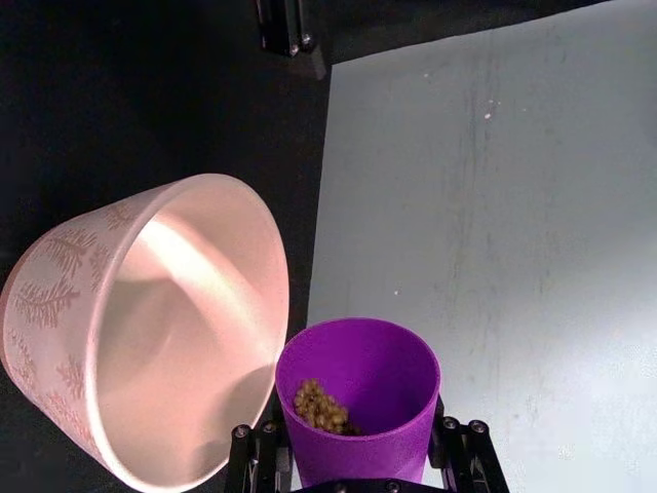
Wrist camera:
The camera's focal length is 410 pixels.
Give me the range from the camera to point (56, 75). 18.5cm
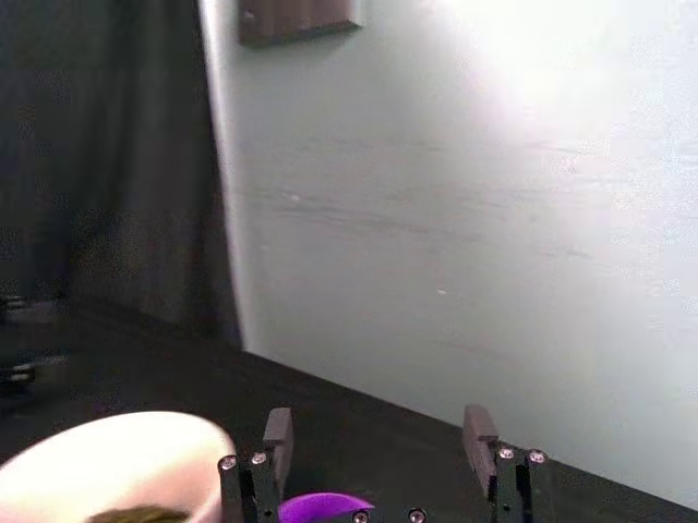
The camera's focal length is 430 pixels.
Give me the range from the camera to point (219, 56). 90.6cm
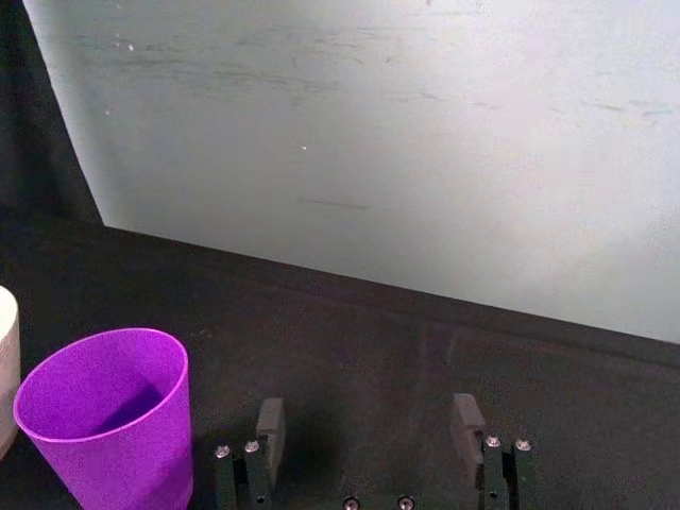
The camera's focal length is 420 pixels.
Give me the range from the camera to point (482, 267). 67.8cm
